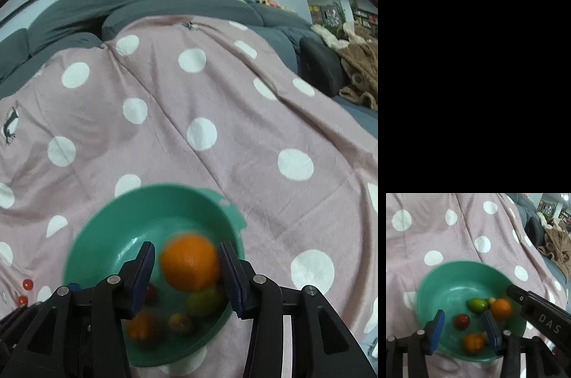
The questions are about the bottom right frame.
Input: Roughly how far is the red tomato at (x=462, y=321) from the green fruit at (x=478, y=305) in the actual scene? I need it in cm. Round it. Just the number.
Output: 5
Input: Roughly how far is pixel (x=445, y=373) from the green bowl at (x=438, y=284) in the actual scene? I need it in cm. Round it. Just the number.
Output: 17
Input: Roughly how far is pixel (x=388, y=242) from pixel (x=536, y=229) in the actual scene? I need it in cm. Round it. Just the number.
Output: 103
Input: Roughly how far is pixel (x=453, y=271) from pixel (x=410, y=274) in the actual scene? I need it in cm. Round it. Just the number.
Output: 14
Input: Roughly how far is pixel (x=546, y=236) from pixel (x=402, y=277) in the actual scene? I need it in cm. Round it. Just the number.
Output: 122
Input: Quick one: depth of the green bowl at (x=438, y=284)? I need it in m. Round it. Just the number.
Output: 0.21
